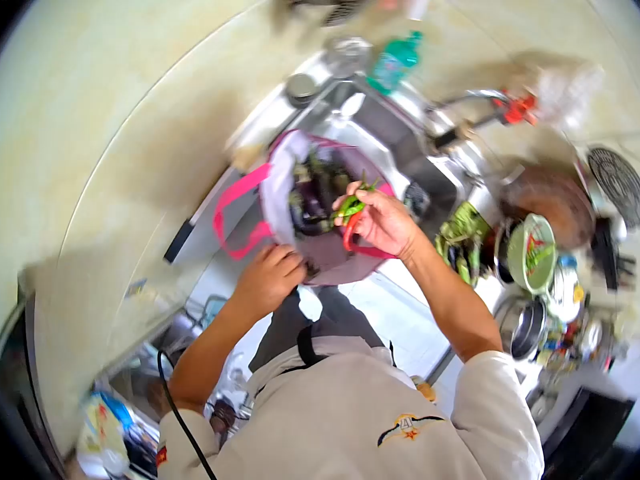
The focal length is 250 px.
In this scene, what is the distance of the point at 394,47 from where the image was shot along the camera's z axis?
1.595 feet

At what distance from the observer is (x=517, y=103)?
0.362 m

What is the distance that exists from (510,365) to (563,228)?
63.5 centimetres

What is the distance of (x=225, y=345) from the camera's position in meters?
0.364

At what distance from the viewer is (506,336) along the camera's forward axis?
2.168ft

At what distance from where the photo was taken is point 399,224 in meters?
0.372

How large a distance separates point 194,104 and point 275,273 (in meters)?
0.327

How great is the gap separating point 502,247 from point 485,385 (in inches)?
26.32

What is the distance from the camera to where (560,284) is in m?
0.613

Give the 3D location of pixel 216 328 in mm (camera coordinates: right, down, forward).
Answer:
(-172, 147, 362)

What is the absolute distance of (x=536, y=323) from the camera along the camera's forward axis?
28.18 inches

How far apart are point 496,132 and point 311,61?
619 mm

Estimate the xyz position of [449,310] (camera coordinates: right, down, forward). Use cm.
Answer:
(20.2, 11.4, 33.8)

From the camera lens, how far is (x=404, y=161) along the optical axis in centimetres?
87.6

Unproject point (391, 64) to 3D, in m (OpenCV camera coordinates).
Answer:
(0.195, -0.495, 0.544)

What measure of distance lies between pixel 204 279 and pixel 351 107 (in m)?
1.204

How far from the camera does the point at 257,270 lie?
37.4cm
